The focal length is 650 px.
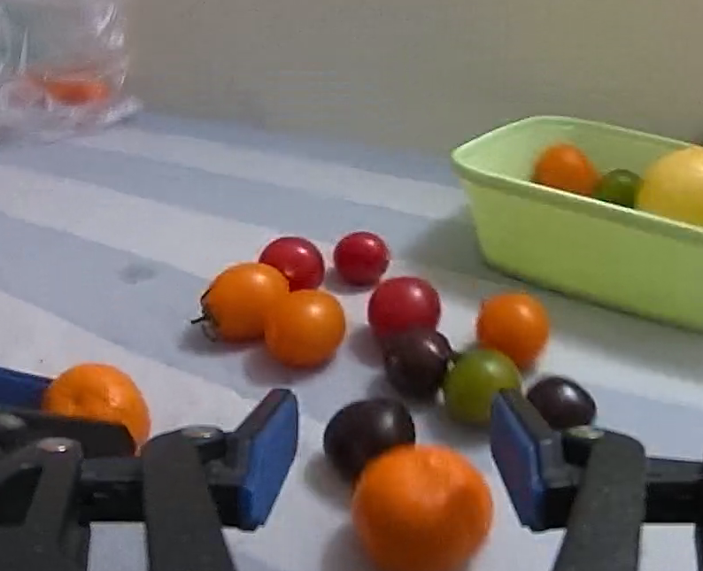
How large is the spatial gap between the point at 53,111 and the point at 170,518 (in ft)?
1.769

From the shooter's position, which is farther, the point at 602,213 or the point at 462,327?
the point at 462,327

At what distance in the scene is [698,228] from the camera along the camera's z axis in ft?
0.814

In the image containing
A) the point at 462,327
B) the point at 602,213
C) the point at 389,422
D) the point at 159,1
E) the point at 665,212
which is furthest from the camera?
the point at 159,1

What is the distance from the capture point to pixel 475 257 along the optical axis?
0.351m

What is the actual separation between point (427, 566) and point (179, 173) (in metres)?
0.356

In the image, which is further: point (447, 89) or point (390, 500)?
point (447, 89)

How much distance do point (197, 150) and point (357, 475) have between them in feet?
1.171

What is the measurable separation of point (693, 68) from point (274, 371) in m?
0.365

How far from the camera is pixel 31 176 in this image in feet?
1.464

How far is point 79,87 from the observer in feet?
1.784

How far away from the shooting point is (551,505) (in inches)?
3.64

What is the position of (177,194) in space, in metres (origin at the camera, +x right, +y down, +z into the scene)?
(-0.114, -0.059, 0.418)

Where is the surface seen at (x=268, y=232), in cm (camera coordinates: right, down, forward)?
(-4.7, -3.0, 37.2)

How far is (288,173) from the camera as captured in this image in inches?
18.04

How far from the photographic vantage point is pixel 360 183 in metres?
0.444

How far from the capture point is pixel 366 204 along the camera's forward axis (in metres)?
0.413

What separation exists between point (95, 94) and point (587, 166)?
1.399 ft

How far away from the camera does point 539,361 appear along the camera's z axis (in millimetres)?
269

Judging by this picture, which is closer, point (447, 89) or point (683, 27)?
point (683, 27)

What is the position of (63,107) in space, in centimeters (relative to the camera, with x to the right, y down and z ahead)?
(-25.8, -15.4, 53.2)

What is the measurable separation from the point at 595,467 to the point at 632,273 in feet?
0.718

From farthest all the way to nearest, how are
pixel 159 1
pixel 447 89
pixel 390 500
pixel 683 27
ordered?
pixel 159 1
pixel 447 89
pixel 683 27
pixel 390 500
